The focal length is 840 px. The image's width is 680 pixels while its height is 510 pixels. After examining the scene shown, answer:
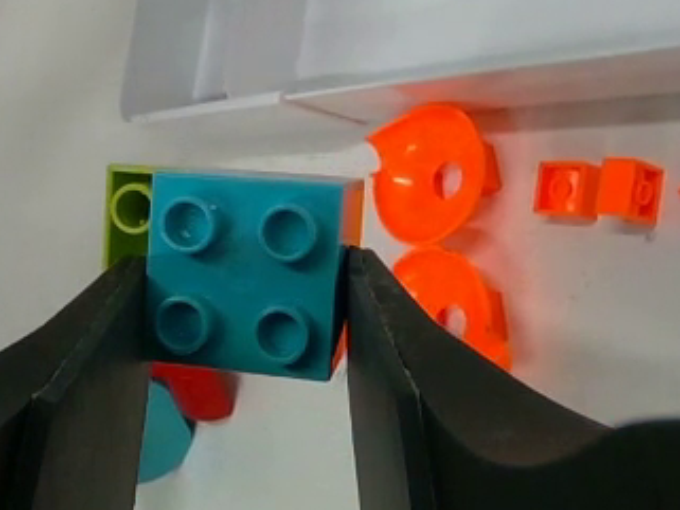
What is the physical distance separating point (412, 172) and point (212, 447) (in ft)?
0.538

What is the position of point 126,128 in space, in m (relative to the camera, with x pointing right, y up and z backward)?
(-0.127, 0.075, -0.485)

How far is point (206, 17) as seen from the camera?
423 millimetres

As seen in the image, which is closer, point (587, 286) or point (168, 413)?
point (587, 286)

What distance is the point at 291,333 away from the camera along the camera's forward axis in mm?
133

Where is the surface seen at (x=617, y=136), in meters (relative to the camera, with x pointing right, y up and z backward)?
(0.080, 0.034, -0.245)

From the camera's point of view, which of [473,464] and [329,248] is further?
[329,248]

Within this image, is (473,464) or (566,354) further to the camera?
(566,354)

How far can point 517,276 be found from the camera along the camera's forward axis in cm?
26.5

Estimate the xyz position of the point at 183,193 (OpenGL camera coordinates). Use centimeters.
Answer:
(-2.5, 1.0, -13.2)

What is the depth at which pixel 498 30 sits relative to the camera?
27.7 centimetres

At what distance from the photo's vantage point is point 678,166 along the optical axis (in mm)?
230

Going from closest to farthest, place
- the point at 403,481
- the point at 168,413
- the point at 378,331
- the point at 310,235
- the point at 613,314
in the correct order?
1. the point at 403,481
2. the point at 378,331
3. the point at 310,235
4. the point at 613,314
5. the point at 168,413

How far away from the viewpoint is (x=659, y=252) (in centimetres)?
23.2

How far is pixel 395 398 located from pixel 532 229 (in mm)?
187

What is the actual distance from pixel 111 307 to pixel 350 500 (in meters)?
0.213

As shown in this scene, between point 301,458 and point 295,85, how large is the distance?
152 millimetres

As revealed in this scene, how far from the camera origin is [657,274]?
23.2 centimetres

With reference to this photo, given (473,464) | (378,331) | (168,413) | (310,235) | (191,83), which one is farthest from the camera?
(191,83)

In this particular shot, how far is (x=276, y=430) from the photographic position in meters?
0.345

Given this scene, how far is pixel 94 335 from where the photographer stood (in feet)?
0.337

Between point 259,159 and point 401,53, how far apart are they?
94 mm

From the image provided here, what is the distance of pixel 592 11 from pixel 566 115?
32 mm
